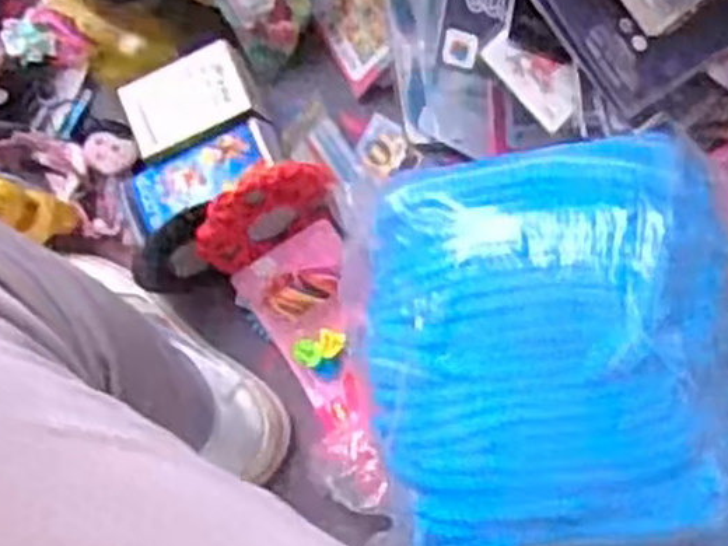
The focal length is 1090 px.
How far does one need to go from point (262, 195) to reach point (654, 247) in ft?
0.828

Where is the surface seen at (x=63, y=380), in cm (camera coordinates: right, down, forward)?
(-9.7, 3.5, 35.4)

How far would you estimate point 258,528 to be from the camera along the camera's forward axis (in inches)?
13.45

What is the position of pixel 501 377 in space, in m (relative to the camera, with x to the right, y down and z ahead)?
(0.070, 0.053, 0.543)

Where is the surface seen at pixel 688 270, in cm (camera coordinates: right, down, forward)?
(16.5, -0.1, 54.7)

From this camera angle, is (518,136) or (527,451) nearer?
(527,451)

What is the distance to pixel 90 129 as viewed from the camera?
2.609ft

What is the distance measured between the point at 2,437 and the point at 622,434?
0.320 meters

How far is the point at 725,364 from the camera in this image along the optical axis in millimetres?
566

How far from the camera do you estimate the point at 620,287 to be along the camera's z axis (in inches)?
21.12

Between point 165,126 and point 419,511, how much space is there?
0.316 metres

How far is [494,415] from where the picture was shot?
1.776 ft

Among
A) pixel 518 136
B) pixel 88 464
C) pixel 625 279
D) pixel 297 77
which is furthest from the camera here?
pixel 297 77

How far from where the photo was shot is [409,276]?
0.566 metres

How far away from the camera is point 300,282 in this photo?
2.393 ft

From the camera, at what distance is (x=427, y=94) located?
26.92 inches

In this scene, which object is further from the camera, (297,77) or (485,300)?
(297,77)

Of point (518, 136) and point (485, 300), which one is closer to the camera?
point (485, 300)

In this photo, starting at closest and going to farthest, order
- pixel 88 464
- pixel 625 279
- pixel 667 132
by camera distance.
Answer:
pixel 88 464
pixel 625 279
pixel 667 132

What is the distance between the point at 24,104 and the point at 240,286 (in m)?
0.201

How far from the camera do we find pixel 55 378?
352 mm

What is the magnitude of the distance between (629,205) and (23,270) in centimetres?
30.0

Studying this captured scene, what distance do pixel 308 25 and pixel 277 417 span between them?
0.873 feet
